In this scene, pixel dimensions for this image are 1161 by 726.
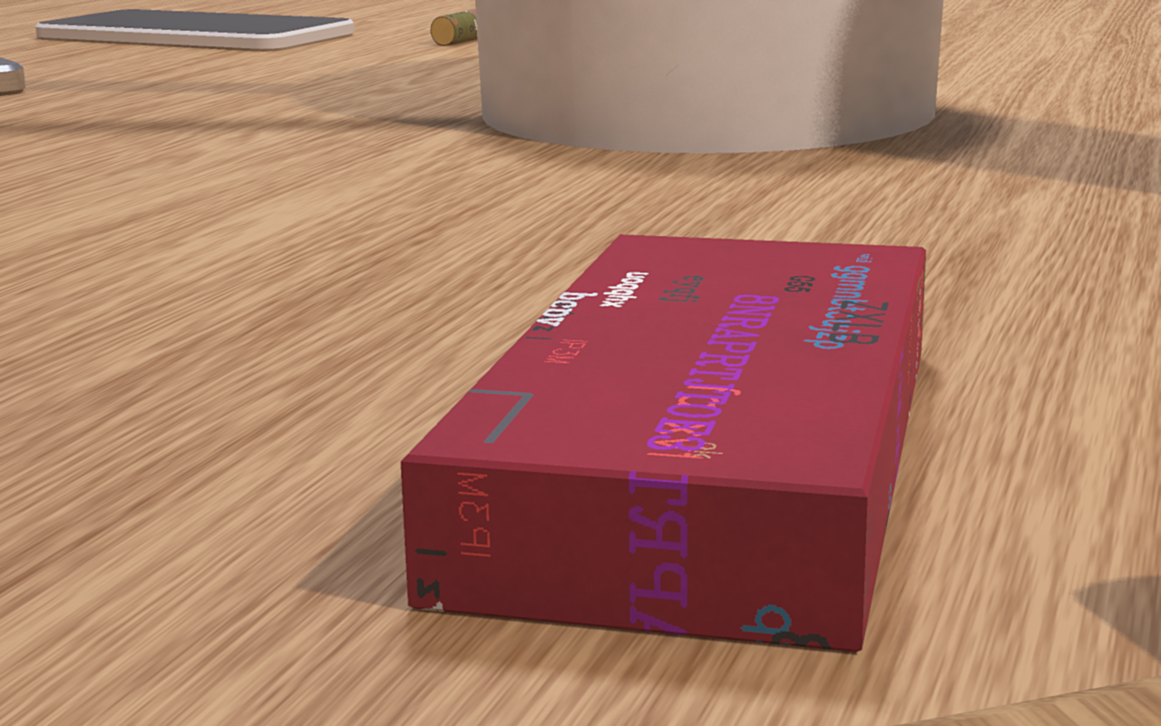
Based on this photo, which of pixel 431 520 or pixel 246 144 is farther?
pixel 246 144

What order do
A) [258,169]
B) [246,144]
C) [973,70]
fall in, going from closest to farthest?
[258,169] < [246,144] < [973,70]

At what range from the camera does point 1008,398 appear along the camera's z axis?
31.4cm

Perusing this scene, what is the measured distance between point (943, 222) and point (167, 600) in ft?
0.886

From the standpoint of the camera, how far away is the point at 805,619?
0.721ft

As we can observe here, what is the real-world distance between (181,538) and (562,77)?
0.326 metres

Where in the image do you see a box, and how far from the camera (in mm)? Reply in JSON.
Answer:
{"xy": [681, 446], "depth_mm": 228}

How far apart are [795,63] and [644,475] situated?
344mm

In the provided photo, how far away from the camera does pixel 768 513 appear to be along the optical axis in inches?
8.52

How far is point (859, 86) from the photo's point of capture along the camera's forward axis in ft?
1.814

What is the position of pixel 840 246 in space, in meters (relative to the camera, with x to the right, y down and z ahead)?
(0.051, -0.023, 0.333)

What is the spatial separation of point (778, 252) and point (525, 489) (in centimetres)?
12.0

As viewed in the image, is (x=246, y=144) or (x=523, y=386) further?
(x=246, y=144)

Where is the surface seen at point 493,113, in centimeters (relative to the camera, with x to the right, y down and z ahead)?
(-3.0, -8.7, 59.6)

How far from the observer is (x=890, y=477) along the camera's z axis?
0.258 m

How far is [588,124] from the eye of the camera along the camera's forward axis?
557 mm

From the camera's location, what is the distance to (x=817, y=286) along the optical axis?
1.000 ft

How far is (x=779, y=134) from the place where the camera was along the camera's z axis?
0.547 metres
